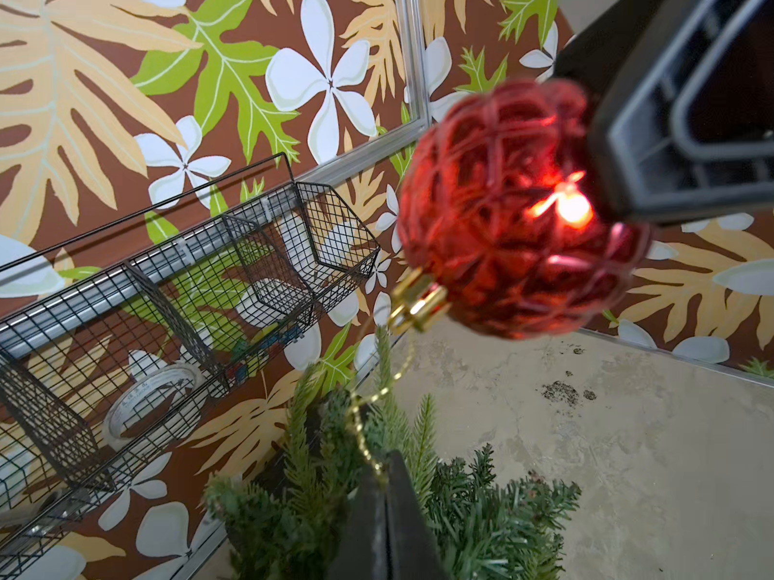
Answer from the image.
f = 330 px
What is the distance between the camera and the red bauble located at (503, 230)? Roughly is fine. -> Its depth is about 6 cm.
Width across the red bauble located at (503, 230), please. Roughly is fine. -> That'd be about 3 cm.
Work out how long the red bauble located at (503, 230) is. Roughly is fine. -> Maybe 5 cm.
